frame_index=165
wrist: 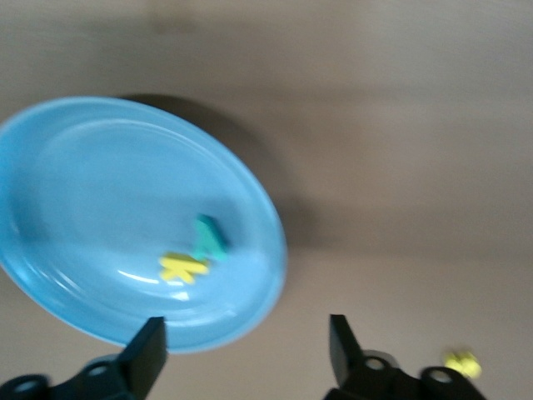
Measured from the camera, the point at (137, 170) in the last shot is 203 millimeters away.
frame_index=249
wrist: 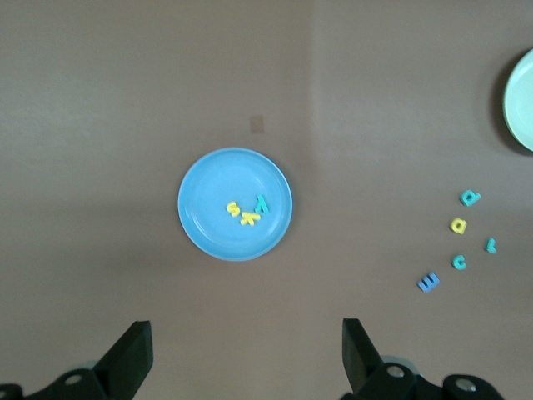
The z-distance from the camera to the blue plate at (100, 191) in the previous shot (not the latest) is 213 millimeters.
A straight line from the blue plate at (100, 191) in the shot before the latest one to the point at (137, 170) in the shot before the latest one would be 33 millimeters long.
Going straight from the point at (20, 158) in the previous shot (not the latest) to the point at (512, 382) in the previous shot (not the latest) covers 421 millimeters.
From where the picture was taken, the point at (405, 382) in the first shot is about 105 millimeters away.
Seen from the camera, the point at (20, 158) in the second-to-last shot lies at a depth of 191 millimeters.
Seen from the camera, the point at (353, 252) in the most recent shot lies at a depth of 608 millimeters.
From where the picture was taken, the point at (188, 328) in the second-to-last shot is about 258 millimeters away.
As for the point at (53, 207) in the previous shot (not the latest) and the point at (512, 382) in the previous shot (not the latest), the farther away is the point at (512, 382) in the previous shot (not the latest).
